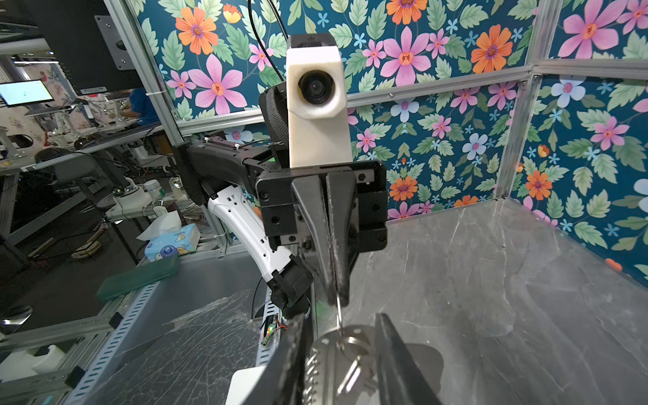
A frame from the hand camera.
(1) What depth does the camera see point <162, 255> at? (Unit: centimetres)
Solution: Roughly 74.1 cm.
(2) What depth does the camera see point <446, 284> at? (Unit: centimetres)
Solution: Roughly 55.8 cm.
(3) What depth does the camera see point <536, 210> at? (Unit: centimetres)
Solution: Roughly 74.7 cm.
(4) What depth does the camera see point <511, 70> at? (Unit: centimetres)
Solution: Roughly 66.2 cm.
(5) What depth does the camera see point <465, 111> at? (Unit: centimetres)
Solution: Roughly 72.0 cm.
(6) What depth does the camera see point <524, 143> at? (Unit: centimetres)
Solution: Roughly 75.6 cm.
